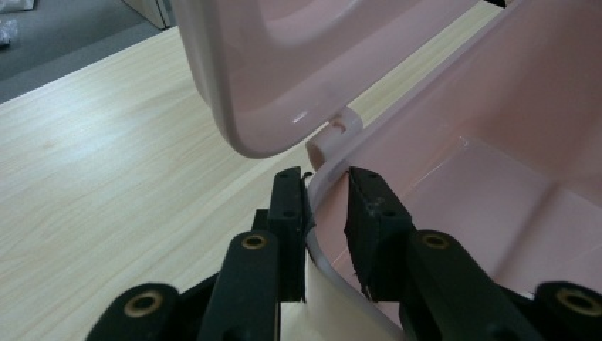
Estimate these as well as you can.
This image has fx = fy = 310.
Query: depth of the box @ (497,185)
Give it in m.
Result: 0.232 metres
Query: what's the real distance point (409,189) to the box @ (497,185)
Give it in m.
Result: 0.069 metres
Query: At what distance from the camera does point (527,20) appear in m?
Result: 0.177 metres
